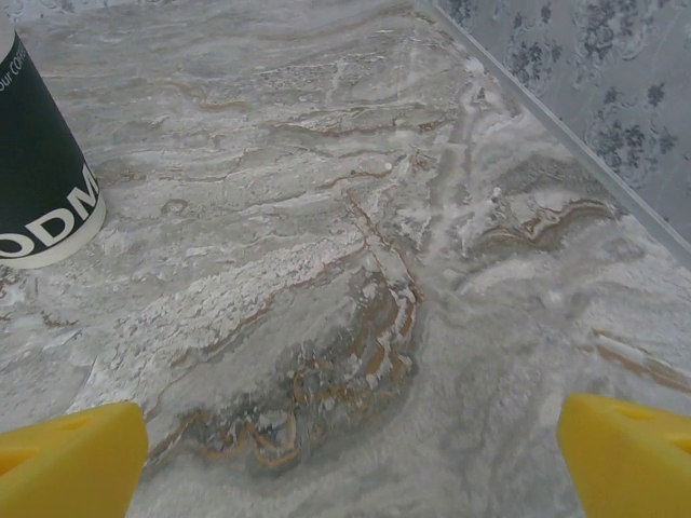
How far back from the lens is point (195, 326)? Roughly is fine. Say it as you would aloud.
Nineteen centimetres.

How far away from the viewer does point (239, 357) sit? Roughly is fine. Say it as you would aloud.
Eighteen centimetres.

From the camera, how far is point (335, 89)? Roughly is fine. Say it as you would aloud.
Thirty centimetres.

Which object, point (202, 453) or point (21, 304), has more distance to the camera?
Point (21, 304).

